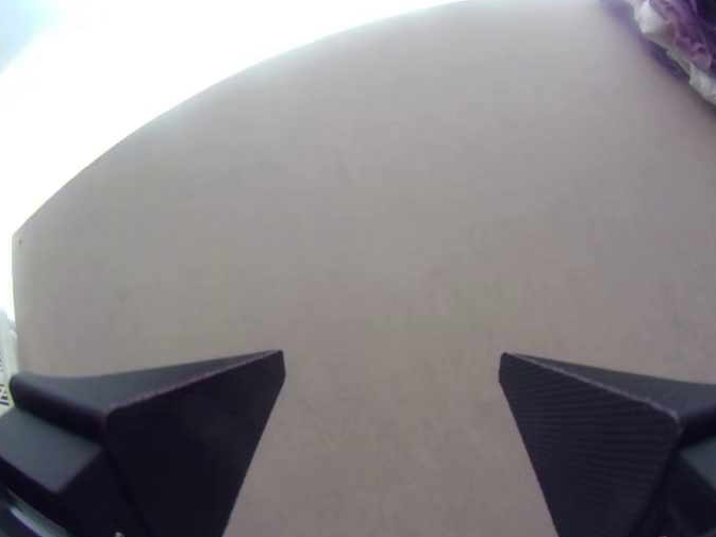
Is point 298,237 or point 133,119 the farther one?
point 133,119

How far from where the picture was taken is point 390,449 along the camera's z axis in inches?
9.13

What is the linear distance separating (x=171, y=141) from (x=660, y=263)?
1.640 ft

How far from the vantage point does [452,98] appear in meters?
0.328

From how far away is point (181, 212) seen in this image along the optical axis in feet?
0.990

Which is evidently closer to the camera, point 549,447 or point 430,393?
point 549,447

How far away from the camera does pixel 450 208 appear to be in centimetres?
28.8

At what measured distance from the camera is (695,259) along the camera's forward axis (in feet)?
0.847

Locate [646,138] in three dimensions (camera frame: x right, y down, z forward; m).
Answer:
(0.329, -0.153, 0.308)

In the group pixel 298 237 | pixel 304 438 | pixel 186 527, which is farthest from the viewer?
pixel 298 237

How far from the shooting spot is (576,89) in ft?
1.089

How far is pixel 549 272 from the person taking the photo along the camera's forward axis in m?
0.266

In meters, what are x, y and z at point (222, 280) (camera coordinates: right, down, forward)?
(-0.108, 0.009, 0.279)

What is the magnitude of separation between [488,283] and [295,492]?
8.37 inches

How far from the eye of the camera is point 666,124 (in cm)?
31.5

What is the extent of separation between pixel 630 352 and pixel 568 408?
0.250m

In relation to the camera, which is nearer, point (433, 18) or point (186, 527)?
point (186, 527)

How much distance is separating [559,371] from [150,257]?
318 millimetres

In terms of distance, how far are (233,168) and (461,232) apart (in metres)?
0.207

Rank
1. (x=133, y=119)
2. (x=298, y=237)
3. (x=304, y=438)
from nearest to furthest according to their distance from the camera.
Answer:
(x=304, y=438)
(x=298, y=237)
(x=133, y=119)

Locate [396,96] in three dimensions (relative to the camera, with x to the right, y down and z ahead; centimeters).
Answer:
(3.5, -16.9, 33.1)

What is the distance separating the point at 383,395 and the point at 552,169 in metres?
0.248

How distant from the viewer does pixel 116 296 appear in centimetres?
28.0
